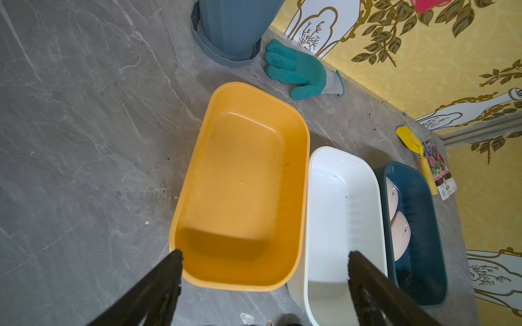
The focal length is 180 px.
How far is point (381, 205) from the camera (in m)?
0.341
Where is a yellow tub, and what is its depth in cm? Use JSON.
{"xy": [238, 222], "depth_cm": 27.5}
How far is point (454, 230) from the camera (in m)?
0.541
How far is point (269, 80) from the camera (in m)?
0.378
